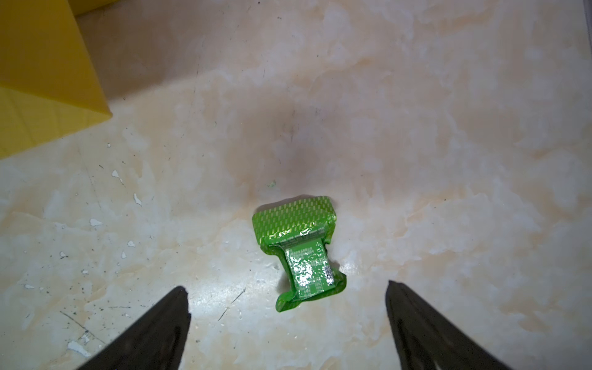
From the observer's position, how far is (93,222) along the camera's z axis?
18.4 cm

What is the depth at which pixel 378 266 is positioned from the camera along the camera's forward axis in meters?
0.195

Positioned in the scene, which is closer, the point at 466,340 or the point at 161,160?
the point at 466,340

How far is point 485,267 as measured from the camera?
0.199 meters

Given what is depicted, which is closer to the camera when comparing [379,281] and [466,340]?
[466,340]

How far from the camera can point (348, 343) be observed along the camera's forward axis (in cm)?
19.6

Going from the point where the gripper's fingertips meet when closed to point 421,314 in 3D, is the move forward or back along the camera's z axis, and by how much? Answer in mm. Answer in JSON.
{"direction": "back", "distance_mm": 21}

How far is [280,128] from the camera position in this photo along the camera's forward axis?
0.619ft

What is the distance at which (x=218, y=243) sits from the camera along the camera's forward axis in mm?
189

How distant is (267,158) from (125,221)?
0.138 metres

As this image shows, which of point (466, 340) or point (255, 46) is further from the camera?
point (255, 46)

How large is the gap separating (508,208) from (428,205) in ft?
0.263

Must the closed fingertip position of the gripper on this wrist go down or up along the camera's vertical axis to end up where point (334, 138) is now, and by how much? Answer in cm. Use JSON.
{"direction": "up", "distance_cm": 8.5}

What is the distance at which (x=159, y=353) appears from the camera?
0.238 ft

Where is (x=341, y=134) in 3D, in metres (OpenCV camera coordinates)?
(0.049, -0.037, 0.191)

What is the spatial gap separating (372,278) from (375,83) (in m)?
0.170

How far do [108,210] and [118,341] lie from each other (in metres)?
0.164

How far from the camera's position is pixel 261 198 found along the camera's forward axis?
0.624 feet

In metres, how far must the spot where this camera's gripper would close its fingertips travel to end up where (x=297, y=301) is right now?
0.087

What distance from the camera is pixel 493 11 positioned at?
195 mm

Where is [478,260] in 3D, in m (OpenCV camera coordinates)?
(0.183, 0.074, 0.199)

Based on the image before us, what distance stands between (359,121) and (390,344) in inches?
7.86

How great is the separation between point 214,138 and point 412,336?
0.592ft

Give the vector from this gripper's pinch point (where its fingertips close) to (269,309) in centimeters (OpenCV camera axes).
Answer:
(-1.9, 6.3, 9.7)

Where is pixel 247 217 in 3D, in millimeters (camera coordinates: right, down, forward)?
(-38, 33, 190)
